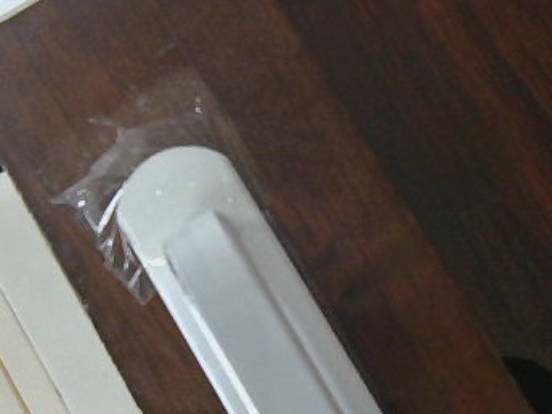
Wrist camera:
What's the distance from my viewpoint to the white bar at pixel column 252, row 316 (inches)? 5.9 inches
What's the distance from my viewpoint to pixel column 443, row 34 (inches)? 10.0 inches
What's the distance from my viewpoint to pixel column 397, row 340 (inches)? 7.4 inches
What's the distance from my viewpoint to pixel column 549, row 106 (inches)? 9.8 inches
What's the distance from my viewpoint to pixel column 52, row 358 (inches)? 9.6 inches
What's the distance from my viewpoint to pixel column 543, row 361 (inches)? 9.2 inches
